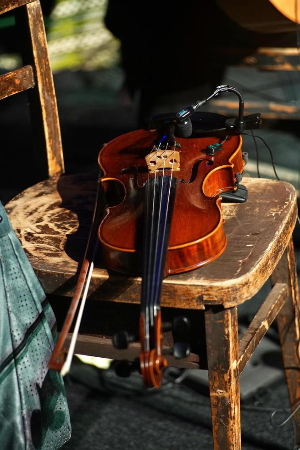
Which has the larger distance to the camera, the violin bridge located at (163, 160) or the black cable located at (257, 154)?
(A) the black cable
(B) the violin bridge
A
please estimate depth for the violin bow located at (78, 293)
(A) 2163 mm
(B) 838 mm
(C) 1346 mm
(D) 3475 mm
B
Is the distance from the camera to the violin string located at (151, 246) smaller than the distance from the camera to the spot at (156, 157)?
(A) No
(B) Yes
B
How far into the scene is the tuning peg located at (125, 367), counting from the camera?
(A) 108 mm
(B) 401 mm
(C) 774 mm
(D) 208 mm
C
